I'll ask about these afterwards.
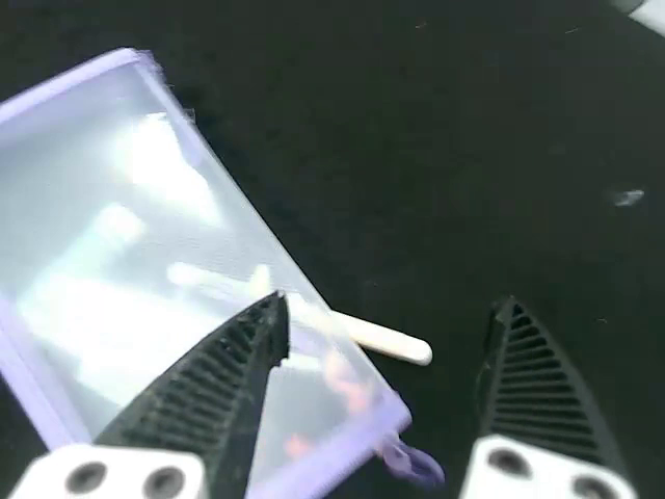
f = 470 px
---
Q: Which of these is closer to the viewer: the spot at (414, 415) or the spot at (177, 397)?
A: The spot at (177, 397).
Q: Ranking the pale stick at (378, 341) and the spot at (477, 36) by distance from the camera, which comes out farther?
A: The spot at (477, 36).
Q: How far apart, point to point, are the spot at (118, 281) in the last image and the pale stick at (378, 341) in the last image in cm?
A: 13.7 cm.
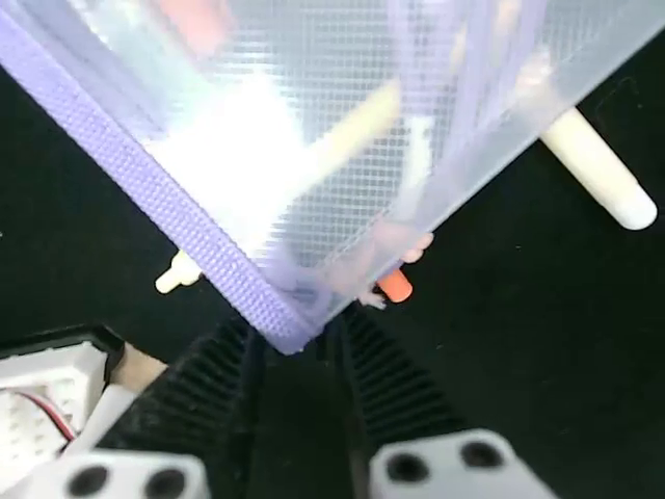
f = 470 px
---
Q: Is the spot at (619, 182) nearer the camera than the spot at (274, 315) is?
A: No.
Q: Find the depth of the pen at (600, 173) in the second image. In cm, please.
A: 15.0 cm.
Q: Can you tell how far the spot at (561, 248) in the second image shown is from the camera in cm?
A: 16.9 cm.
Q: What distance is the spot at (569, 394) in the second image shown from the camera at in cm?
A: 19.7 cm.
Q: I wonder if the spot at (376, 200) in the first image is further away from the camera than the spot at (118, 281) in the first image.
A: Yes.
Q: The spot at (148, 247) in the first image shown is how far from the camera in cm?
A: 24.6 cm.
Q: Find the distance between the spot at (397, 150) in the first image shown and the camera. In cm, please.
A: 29.2 cm.
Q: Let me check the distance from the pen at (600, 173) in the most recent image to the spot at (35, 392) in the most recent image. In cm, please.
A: 21.3 cm.
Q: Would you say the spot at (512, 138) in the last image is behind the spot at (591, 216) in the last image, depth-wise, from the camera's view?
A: No.
